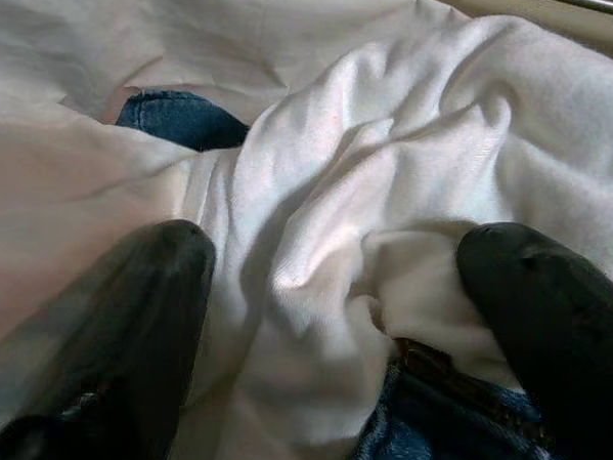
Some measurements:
Please estimate how far the white garment at <392, 163> lies from the point at <466, 193>. Tell me briefly. Answer: About 0.8 inches, straight-line.
For this image, determine the depth of the white garment at <392, 163>. Answer in a sentence. Answer: That's 4.0 inches.
Report the depth value at the point at <378, 412>. Answer in a sentence. Answer: It's about 3.4 inches away.
Is the distance from the camera to the point at <314, 100> smaller than the distance from the camera to the point at <586, 244>? Answer: no
